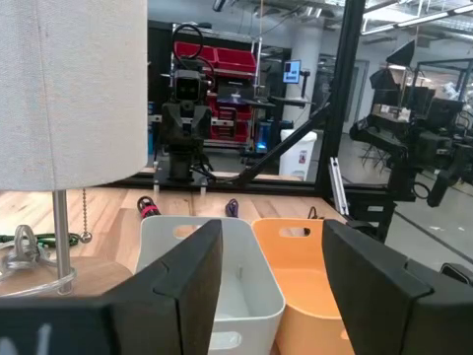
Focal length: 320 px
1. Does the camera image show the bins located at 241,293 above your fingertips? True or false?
False.
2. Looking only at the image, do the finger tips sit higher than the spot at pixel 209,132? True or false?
False.
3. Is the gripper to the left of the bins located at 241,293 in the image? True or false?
false
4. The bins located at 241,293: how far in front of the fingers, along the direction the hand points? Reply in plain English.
In the gripper's forward direction, the gap from the tips to the bins located at 241,293 measures 24.9 cm.
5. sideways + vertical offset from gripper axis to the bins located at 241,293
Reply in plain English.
The in-plane displacement from the gripper axis to the bins located at 241,293 amounts to 1.7 cm left and 22.8 cm down.
